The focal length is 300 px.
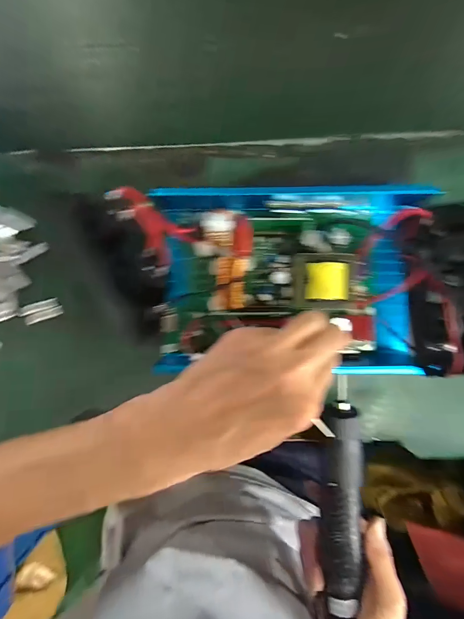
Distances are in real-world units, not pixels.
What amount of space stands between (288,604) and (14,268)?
428 millimetres

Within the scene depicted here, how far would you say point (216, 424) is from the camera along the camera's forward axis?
169mm

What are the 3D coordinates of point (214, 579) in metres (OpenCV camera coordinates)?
(-0.016, 0.258, 0.285)

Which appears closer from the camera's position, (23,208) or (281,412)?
(281,412)

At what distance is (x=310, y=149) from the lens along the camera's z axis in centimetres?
27.9

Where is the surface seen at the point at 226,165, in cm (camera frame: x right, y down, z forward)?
(-0.5, -13.5, 28.0)

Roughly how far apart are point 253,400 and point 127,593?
0.211 meters

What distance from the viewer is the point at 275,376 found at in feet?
0.556

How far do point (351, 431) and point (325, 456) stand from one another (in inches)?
1.39

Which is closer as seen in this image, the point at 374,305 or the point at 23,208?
the point at 374,305

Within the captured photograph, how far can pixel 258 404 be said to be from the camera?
0.167 meters

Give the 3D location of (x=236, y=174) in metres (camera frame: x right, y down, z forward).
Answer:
(0.004, -0.128, 0.283)

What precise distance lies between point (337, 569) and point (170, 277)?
0.287 m

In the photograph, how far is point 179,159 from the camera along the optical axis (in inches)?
10.83

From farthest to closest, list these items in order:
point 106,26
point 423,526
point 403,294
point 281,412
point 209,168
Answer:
point 106,26, point 423,526, point 209,168, point 403,294, point 281,412

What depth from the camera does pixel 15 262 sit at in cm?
28.5

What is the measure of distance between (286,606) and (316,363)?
0.941ft

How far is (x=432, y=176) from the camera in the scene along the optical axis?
0.882ft

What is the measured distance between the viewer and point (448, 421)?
0.460 metres

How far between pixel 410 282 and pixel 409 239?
37mm

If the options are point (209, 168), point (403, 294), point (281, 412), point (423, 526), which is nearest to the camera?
point (281, 412)

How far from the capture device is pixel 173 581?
0.270 meters

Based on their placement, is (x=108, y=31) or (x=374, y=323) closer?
(x=374, y=323)
